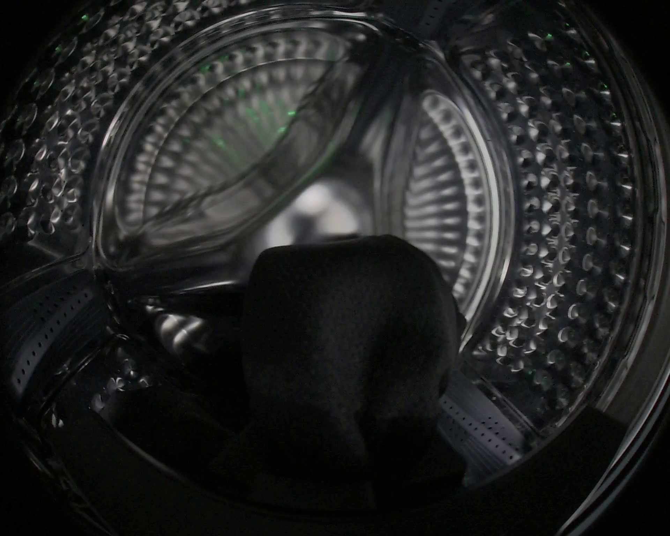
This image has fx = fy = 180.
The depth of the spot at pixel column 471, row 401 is 0.15 m.
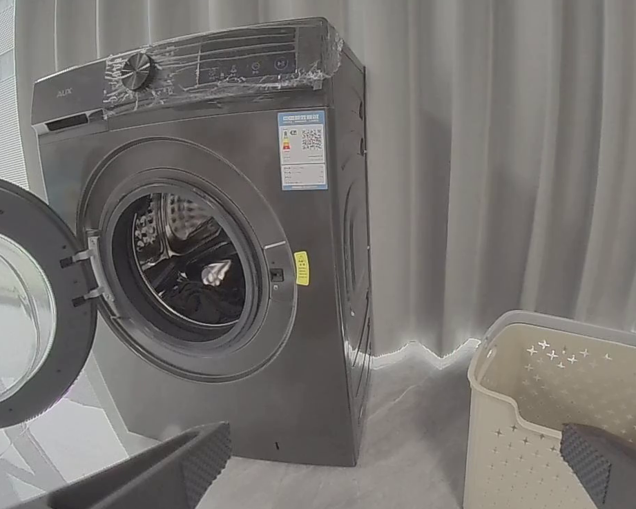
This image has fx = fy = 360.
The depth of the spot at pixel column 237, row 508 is 0.65 m.
